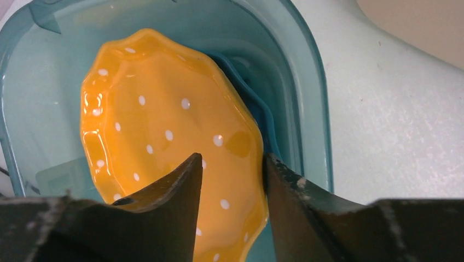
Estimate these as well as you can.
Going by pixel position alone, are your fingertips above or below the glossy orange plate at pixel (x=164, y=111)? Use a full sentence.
In the camera image, the fingertips are below the glossy orange plate at pixel (x=164, y=111).
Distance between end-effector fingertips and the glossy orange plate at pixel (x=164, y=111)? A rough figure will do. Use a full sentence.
The distance from the fingertips to the glossy orange plate is 7 cm.
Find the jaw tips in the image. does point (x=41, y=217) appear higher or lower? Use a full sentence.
In the image, point (x=41, y=217) appears lower than the jaw tips.
